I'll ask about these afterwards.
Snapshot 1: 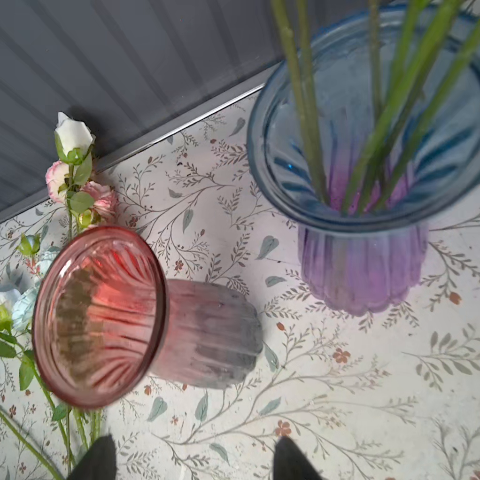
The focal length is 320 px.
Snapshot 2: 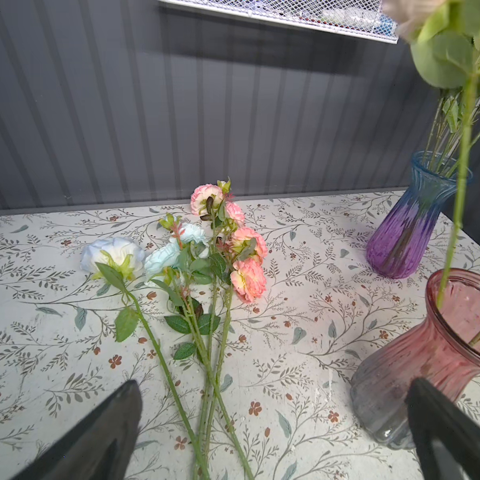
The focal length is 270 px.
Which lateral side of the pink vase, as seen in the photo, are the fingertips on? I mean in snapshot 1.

Right.

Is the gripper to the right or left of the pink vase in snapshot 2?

Left.

